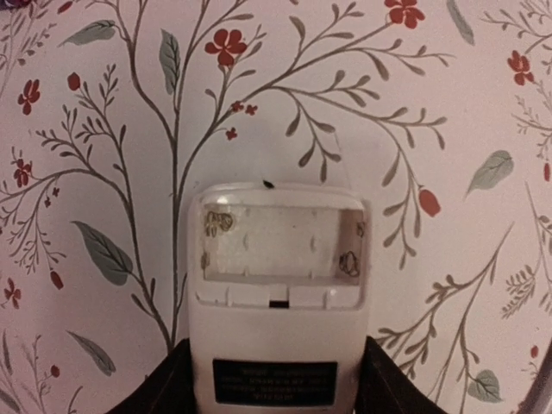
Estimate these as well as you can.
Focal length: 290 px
sensor-to-dark label distance	3 in
